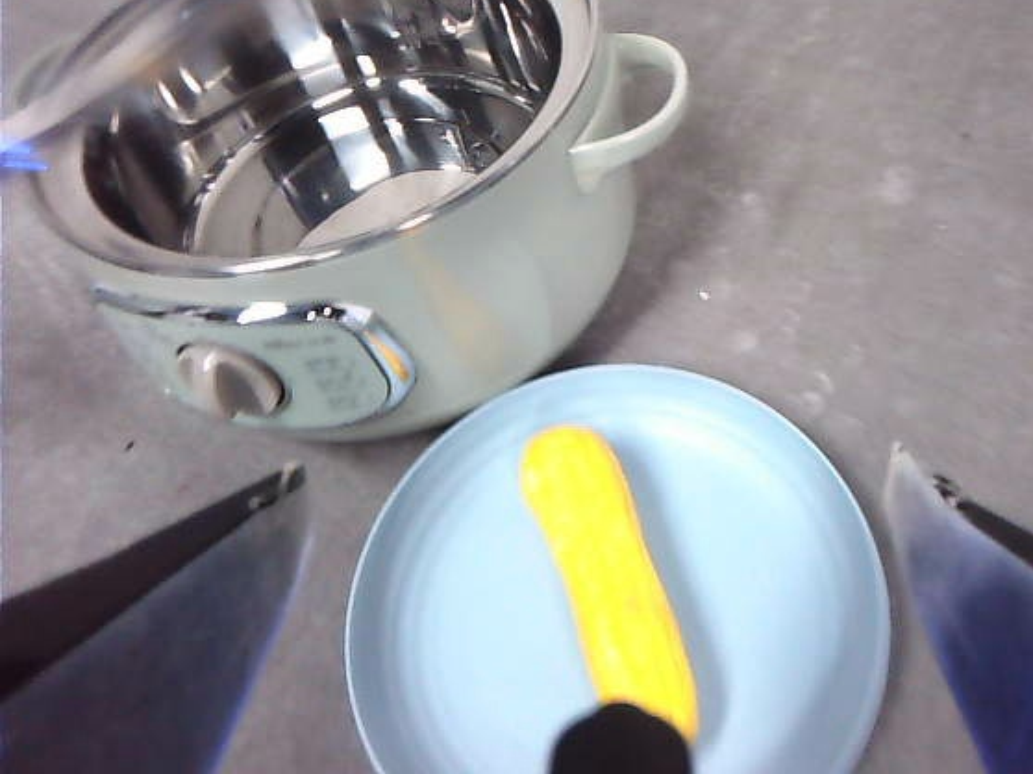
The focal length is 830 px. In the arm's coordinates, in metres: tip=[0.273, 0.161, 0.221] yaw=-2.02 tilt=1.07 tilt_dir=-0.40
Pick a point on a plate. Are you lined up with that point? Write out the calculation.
Plate: at (778, 536)
Where the gripper would land if lowered straight down: below the picture
Gap right in the picture ≈ 0.052 m
Gap up in the picture ≈ 0.085 m
Picture right, in the arm's axes = (cos(yaw), sin(yaw)) = (cos(-2.02), sin(-2.02)) = (-0.434, -0.901)
Picture up, in the arm's axes = (-sin(yaw), cos(yaw)) = (0.901, -0.434)
Move = gap right × picture right + gap up × picture up = 0.052 × (-0.434, -0.901) + 0.085 × (0.901, -0.434) = (0.054, -0.084) m
Target = tip + move = (0.273, 0.161) + (0.054, -0.084) = (0.327, 0.077) m
Length of the move = √(0.054² + (-0.084)²) = 0.100 m
Lined up (within 0.02 m)? 0.100 ≥ 0.02, so no
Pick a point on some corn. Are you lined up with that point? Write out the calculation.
Corn: at (609, 569)
Where the gripper would land if lowered straight down: below the picture
Gap right in the picture ≈ -0.013 m
Gap up in the picture ≈ 0.061 m
Picture right, in the arm's axes = (cos(yaw), sin(yaw)) = (cos(-2.02), sin(-2.02)) = (-0.434, -0.901)
Picture up, in the arm's axes = (-sin(yaw), cos(yaw)) = (0.901, -0.434)
Move = gap right × picture right + gap up × picture up = -0.013 × (-0.434, -0.901) + 0.061 × (0.901, -0.434) = (0.061, -0.015) m
Target = tip + move = (0.273, 0.161) + (0.061, -0.015) = (0.334, 0.146) m
Length of the move = √(0.061² + (-0.015)²) = 0.063 m
Lined up (within 0.02 m)? 0.063 ≥ 0.02, so no
